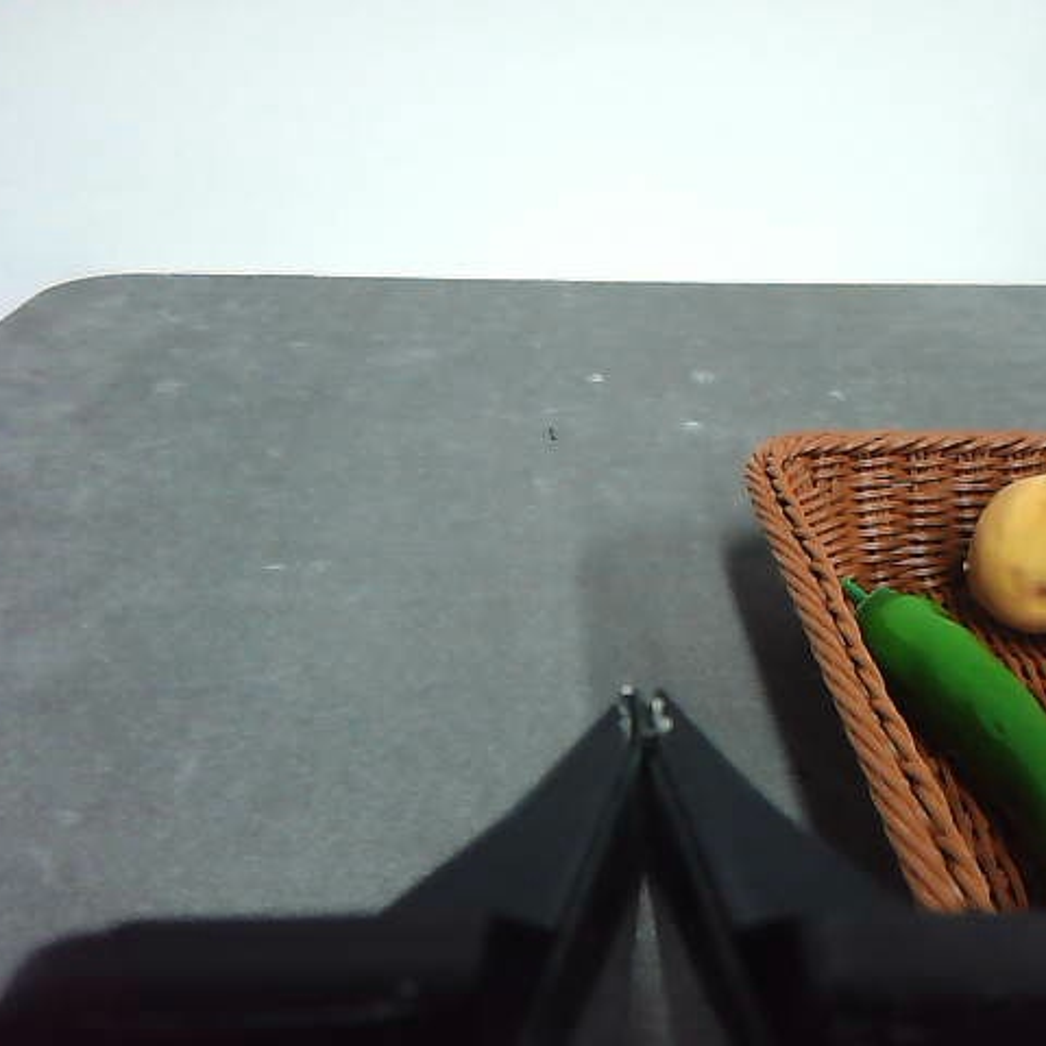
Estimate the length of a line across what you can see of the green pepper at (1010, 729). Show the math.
True size ≈ 3.2 cm
Opposite edges: (953, 768), (1042, 708)
Size in the image = √((1042 − 953)² + (768 − 708)²) = 107 px
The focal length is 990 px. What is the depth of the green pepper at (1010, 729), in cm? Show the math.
Depth = focal length × true size / size in the image = 990 × 3.2 / 107 = 29.6 cm
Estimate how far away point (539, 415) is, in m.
0.539
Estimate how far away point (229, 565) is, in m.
0.395
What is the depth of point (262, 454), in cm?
48.1
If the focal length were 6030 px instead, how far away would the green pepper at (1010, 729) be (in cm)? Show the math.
Depth = focal length × true size / size in the image = 6030 × 3.2 / 107 = 180.3 cm
